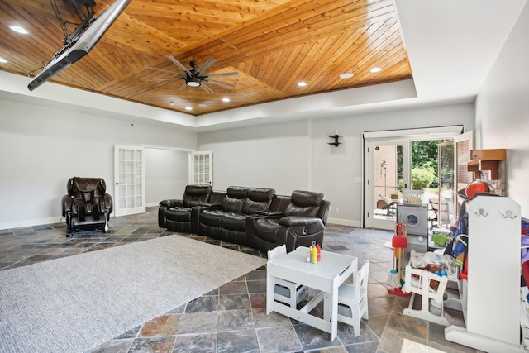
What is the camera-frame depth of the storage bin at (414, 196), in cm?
332.8
